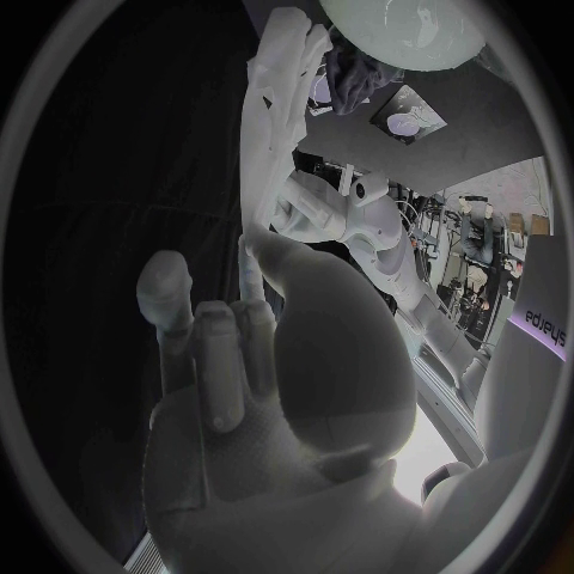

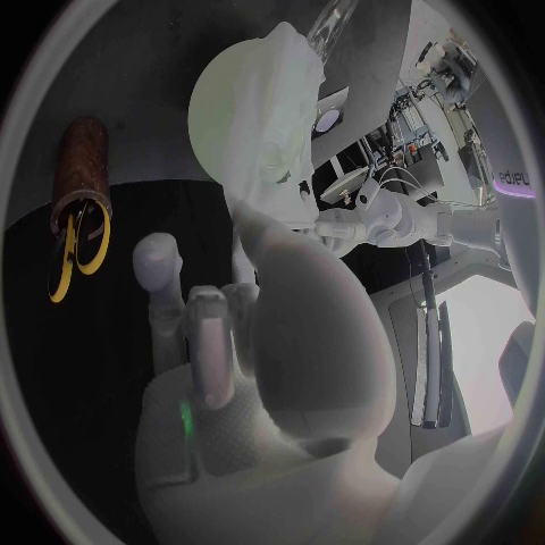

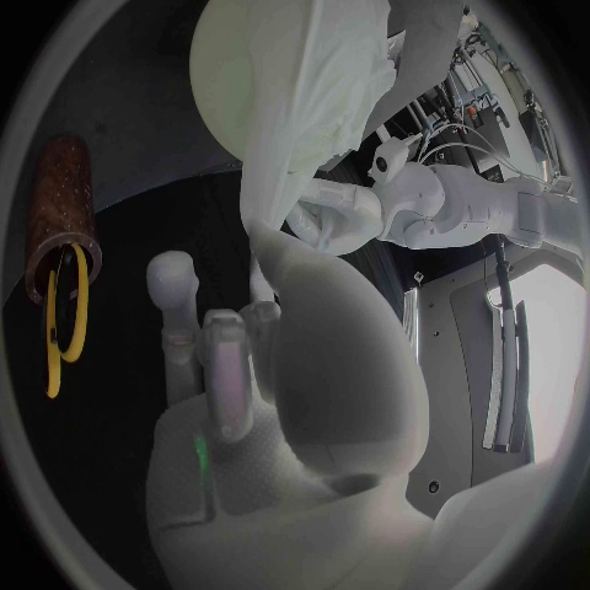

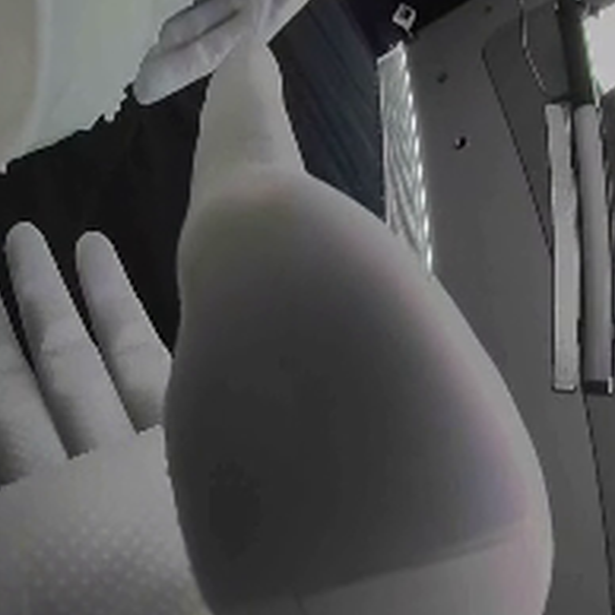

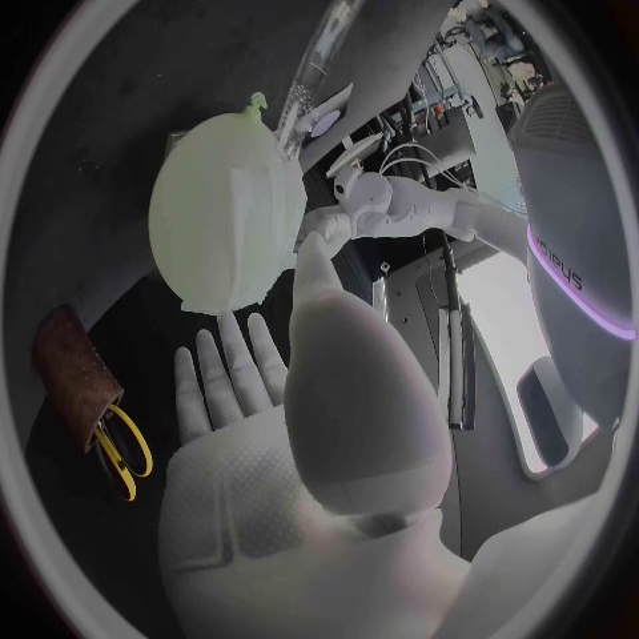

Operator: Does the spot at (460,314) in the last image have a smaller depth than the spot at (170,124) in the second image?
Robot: no
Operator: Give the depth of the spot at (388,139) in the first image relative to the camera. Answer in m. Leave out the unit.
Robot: 0.333
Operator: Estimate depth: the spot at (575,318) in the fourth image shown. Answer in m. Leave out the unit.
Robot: 0.573
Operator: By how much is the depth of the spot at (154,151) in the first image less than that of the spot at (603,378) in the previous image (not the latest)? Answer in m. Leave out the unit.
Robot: 0.246
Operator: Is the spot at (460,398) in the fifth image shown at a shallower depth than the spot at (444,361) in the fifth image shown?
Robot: yes
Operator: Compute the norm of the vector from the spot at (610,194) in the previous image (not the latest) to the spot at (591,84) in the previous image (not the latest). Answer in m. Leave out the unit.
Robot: 0.150
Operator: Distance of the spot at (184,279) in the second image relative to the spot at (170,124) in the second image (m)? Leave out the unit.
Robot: 0.426
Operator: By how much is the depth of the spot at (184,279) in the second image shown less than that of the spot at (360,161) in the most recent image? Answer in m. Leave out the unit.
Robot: 1.172
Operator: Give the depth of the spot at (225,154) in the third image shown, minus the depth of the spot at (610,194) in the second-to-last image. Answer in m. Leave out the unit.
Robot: -0.315
